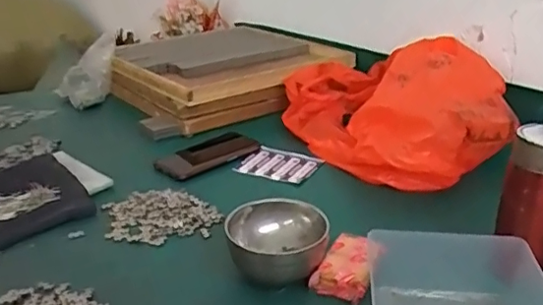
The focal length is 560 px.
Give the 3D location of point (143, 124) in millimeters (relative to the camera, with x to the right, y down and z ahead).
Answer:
(-229, -50, 992)

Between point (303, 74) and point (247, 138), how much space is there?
157 mm

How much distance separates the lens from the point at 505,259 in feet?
1.799

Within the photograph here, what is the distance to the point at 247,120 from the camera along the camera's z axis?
1019mm

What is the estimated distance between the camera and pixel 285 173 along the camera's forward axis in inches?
32.73

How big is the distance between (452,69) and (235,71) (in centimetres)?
44.3

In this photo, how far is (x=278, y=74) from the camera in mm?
1053

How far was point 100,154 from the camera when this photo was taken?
3.154ft

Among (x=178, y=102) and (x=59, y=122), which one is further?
(x=59, y=122)

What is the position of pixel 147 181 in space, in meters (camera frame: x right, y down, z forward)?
(-0.182, 0.042, 0.814)

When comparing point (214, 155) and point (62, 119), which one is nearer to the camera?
point (214, 155)

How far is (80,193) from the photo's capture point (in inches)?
30.77

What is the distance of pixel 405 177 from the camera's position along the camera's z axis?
2.472ft

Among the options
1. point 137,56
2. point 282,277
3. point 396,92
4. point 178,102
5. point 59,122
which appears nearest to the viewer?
point 282,277

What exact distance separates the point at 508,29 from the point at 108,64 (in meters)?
0.759

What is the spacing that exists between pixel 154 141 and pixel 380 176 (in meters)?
0.413

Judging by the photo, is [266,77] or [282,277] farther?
[266,77]

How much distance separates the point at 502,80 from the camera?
0.879 meters

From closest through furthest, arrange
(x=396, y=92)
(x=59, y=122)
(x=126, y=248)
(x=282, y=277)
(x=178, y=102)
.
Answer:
(x=282, y=277) → (x=126, y=248) → (x=396, y=92) → (x=178, y=102) → (x=59, y=122)

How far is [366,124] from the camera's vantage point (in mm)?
789

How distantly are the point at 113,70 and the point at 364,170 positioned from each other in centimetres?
59.9

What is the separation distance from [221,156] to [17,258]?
1.310ft

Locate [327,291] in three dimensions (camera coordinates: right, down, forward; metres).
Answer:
(0.056, 0.141, 0.563)
